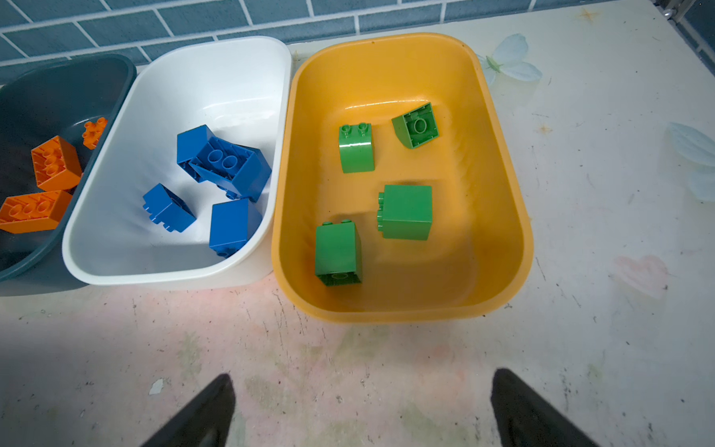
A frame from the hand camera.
| greater camera distance (the yellow container at pixel [509, 179], point [588, 211]) | point [588, 211] |
| point [84, 88] camera distance | 0.33 m |
| point [554, 28] depth beyond point [513, 418] | 0.27 m |
| lens-to-point [214, 414] distance | 0.08 m |
| d(point [286, 372], the yellow container at pixel [509, 179]) | 0.21 m |
| point [643, 359] depth value | 0.18 m |
| straight-line distance point [513, 418] to point [554, 28] | 0.44 m |
| point [286, 372] distance from lens | 0.21 m |
